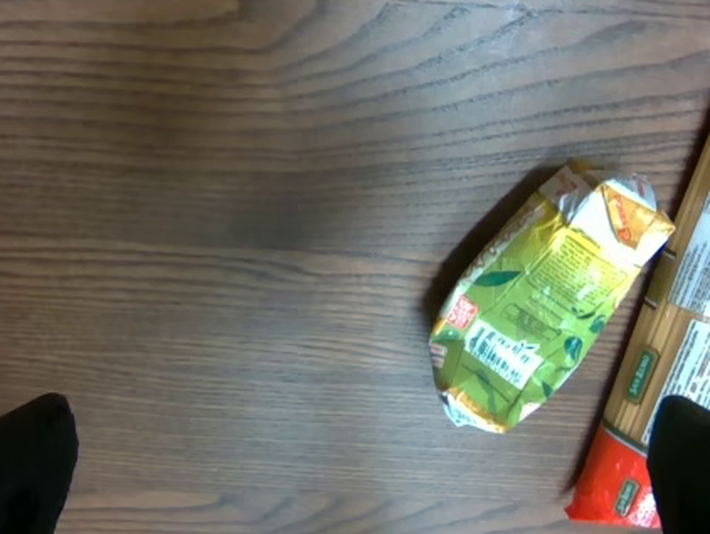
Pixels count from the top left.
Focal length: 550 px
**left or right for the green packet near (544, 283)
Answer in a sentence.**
I'd say right.

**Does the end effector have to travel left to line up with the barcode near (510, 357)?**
No.

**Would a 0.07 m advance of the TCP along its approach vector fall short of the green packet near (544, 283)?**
Yes.

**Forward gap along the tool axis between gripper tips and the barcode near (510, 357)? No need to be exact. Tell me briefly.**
Roughly 0.14 m.

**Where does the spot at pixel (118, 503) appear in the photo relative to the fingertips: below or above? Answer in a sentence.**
The spot at pixel (118, 503) appears below the fingertips in the photo.

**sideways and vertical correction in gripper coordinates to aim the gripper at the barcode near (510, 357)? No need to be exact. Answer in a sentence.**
To center the barcode near (510, 357) on the tool axis, the gripper moves 0.08 m right and 0.10 m down.

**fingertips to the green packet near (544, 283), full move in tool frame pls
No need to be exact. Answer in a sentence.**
Go 0.09 m right, 0.06 m down and 0.14 m forward.

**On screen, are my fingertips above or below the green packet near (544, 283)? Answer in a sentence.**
In the shot, the fingertips are below the green packet near (544, 283).

